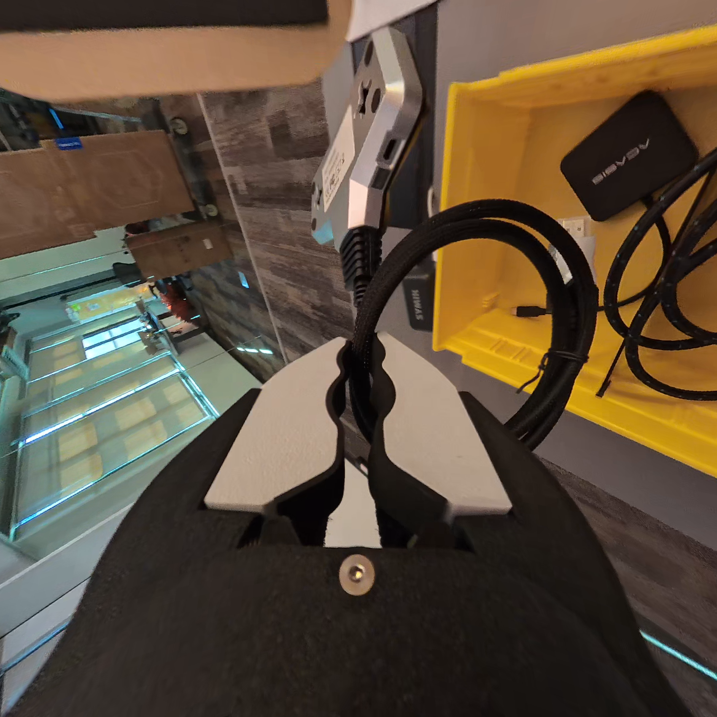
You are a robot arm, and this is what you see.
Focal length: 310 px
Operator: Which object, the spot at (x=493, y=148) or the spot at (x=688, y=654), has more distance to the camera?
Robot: the spot at (x=688, y=654)
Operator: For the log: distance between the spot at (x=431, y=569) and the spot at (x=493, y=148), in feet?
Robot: 1 foot
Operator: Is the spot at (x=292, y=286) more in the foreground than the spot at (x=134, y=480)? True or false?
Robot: true
